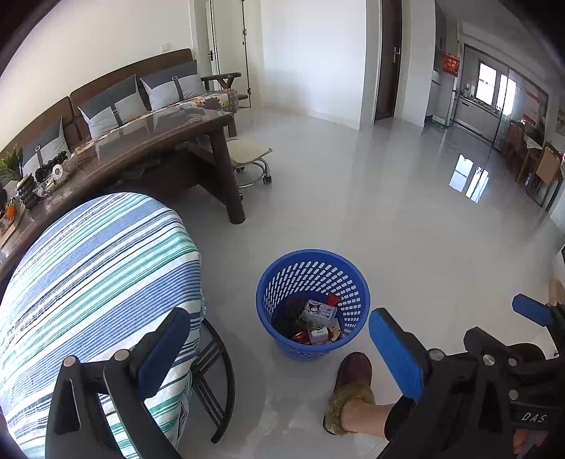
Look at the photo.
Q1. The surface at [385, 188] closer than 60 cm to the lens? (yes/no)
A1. no

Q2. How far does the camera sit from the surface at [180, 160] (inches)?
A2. 35.3 in

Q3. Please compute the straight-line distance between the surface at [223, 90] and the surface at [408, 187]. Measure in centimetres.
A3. 166.3 cm

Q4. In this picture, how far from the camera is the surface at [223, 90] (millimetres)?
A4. 1501 mm

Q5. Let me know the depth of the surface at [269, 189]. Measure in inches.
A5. 44.9 in

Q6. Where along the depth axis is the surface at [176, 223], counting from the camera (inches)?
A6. 12.4 in

